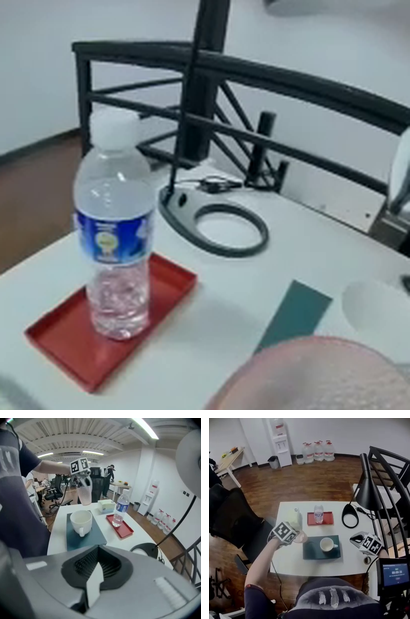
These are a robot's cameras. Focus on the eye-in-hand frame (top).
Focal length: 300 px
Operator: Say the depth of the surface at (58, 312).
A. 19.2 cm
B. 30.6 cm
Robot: B.
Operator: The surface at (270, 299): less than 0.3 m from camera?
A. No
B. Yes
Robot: A.
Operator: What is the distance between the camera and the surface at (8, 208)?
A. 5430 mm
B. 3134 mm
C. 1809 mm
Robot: C.
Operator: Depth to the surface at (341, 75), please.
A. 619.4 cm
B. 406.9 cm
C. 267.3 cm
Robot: B.
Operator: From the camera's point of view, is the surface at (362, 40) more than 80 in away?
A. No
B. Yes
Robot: B.
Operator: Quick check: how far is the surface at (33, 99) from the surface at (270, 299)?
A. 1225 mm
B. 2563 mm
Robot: B.
